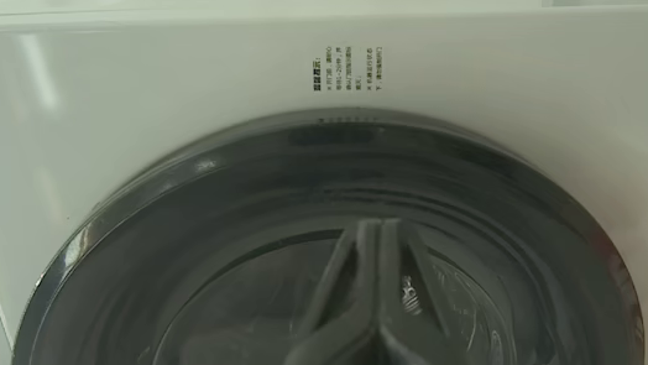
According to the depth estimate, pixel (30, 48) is 40.4 cm from the camera.
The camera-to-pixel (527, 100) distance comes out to 41.4 cm.
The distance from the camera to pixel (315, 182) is 41.8 cm.
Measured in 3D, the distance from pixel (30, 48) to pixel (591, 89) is 36.3 cm.
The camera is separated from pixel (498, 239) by 43.4 cm.
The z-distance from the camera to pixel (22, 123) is 42.0 cm.
